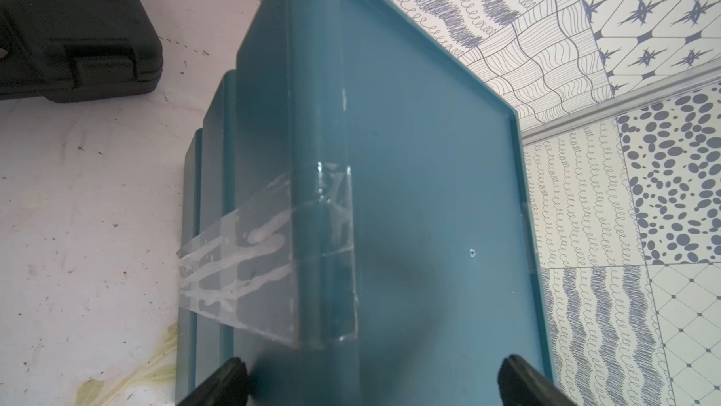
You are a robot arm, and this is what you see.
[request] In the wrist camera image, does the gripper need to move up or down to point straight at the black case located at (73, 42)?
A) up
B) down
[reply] A
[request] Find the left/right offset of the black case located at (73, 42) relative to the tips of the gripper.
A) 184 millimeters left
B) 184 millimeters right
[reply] A
